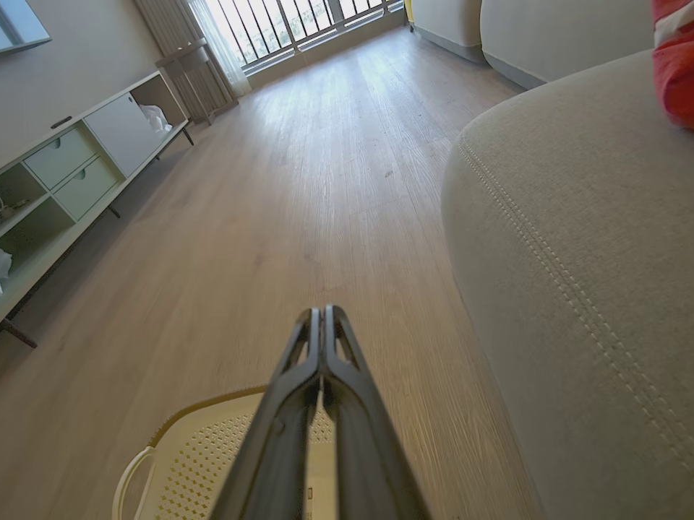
Which one is more distant from the lens: the surface at <170, 268> or the surface at <338, 45>? Use a full sentence.
For the surface at <170, 268> versus the surface at <338, 45>, the deeper object is the surface at <338, 45>.
Work out how far the surface at <432, 440> is from the surface at <170, 268>. Use a full sentence.
From the surface at <432, 440> to the surface at <170, 268> it is 104.8 centimetres.
The surface at <432, 440> and the surface at <186, 175>: which of them is farther from the lens? Use a full sentence.
In this photo, of the surface at <432, 440> and the surface at <186, 175>, the more distant one is the surface at <186, 175>.
